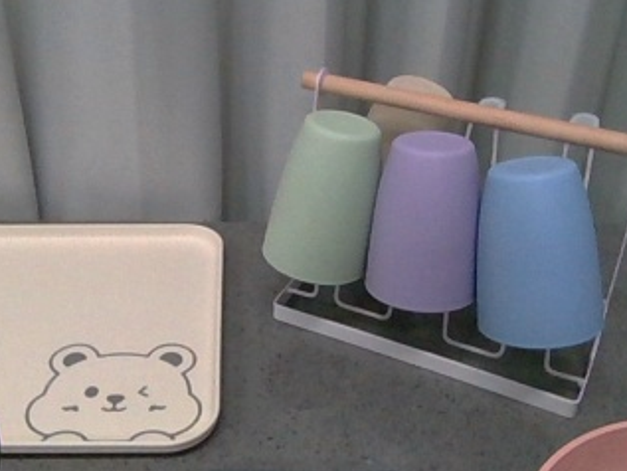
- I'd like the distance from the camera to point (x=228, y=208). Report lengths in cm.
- 77.1 cm
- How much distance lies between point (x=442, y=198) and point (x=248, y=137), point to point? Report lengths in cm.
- 27.6 cm
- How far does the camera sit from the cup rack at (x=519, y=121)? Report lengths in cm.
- 51.8 cm
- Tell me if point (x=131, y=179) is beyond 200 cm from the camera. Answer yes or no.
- no
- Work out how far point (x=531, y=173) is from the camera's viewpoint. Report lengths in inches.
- 19.1 in
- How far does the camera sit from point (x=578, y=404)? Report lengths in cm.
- 53.2 cm
